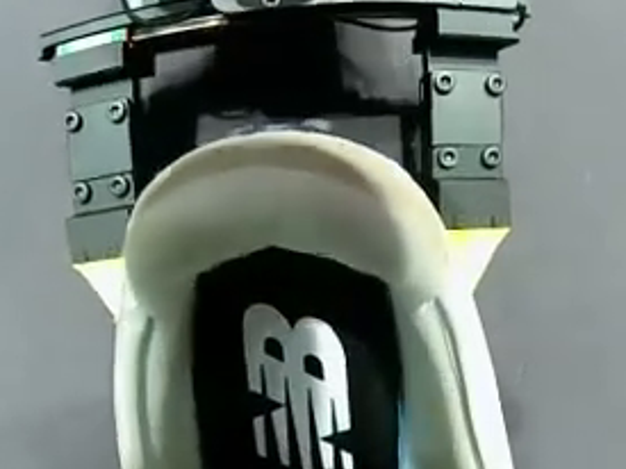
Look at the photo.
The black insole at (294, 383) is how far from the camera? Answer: I'd say 13.3 centimetres.
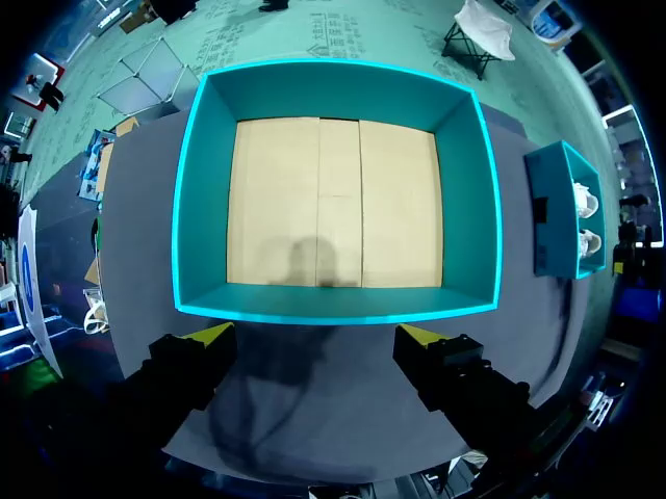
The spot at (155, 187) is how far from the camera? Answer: I'd say 32.2 centimetres.
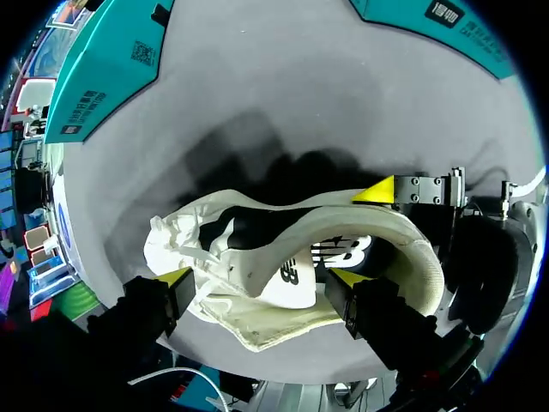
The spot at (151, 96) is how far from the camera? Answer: I'd say 19.6 centimetres.
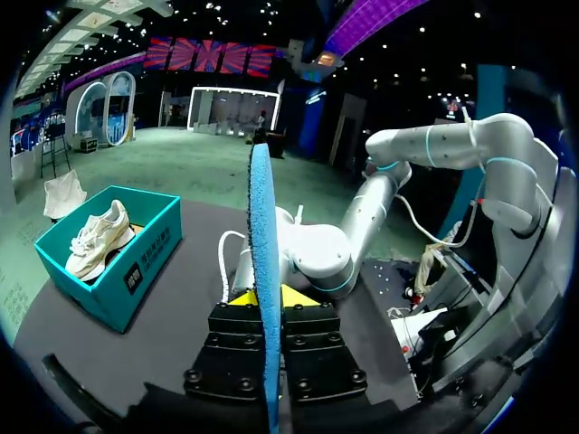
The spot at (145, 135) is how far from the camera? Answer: I'd say 530.7 centimetres.
